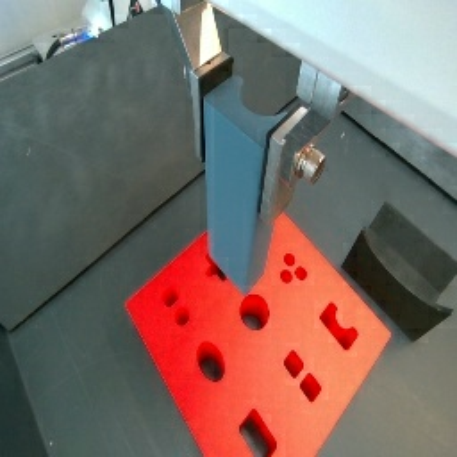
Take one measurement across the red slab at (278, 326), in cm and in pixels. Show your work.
Physical size: about 22.5 cm
Opposite edges: (183, 411), (338, 274)
Size in the image = sqrt((338 - 183)^2 + (411 - 274)^2) = 207 px
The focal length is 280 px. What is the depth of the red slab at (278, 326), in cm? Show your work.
Distance from the camera = focal length * physical size / size in the image = 280 * 22.5 / 207 = 30.4 cm
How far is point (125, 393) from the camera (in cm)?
33.8
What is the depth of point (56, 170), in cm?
36.6
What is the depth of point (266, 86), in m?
0.539
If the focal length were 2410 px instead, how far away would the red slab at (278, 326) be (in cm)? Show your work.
Distance from the camera = focal length * physical size / size in the image = 2410 * 22.5 / 207 = 262.0 cm
